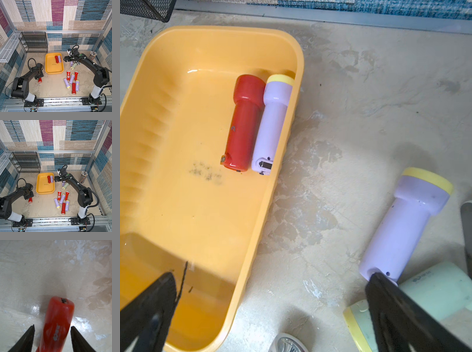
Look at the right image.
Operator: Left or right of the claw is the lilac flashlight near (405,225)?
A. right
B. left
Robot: A
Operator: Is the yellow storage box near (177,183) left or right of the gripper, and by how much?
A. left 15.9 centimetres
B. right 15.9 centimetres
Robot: A
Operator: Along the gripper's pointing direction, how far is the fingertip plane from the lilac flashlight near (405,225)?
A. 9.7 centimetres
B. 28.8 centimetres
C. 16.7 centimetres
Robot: A
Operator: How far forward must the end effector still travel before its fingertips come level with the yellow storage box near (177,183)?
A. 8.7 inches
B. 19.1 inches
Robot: A
